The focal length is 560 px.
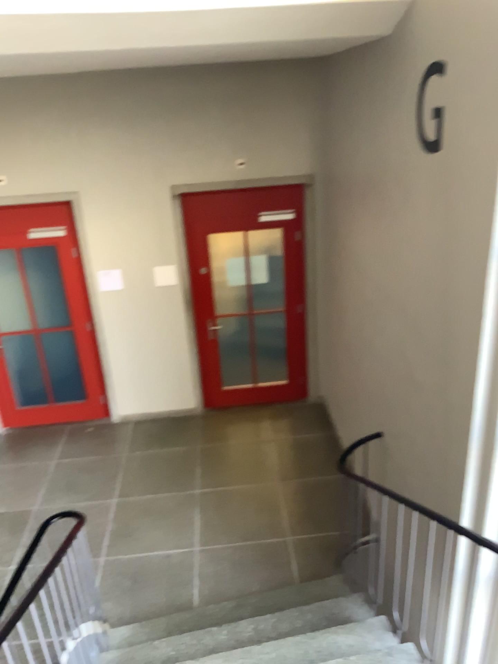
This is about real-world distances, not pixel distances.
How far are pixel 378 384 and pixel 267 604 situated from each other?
165cm

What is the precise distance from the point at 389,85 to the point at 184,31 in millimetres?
1212

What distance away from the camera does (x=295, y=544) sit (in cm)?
428

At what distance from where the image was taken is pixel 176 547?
4344mm

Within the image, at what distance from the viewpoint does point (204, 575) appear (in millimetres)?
4051

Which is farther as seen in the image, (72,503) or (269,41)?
(72,503)

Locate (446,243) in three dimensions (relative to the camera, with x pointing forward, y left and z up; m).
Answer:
(2.64, -0.92, 0.41)

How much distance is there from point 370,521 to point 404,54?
2721 millimetres

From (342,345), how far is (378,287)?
4.09ft

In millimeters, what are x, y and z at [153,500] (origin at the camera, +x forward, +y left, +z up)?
(4852, 842, -1480)

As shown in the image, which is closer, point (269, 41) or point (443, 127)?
point (443, 127)

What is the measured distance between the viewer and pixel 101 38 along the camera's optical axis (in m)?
2.61

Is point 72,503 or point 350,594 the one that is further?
point 72,503

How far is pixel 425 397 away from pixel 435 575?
3.01ft

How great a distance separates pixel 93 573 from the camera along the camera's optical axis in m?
4.09

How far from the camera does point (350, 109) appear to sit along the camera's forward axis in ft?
13.2

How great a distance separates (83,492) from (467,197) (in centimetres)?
405

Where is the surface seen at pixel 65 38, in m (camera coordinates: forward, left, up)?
(2.56, 0.85, 1.33)

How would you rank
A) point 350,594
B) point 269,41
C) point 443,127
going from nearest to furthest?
point 443,127 < point 269,41 < point 350,594

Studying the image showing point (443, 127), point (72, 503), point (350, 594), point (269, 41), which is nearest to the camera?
point (443, 127)

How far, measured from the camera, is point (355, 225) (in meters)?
4.23

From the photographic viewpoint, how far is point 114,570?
13.5 ft

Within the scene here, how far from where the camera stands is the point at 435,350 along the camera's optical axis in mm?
2902
